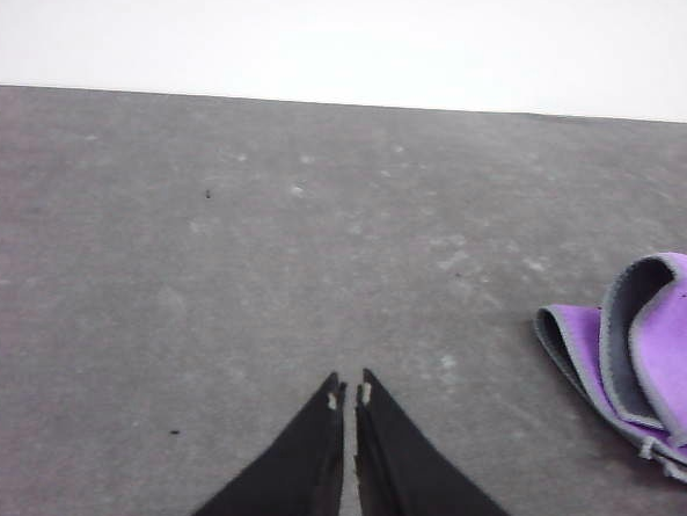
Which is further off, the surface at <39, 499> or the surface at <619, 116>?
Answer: surface at <619, 116>
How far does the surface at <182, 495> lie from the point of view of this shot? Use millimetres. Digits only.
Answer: 221
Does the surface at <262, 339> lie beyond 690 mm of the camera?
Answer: No.
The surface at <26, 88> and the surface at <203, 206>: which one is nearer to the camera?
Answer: surface at <203, 206>
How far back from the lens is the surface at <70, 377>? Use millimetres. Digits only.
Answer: 268
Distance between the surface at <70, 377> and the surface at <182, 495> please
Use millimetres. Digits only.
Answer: 94
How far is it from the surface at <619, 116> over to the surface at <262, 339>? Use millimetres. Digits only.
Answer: 724
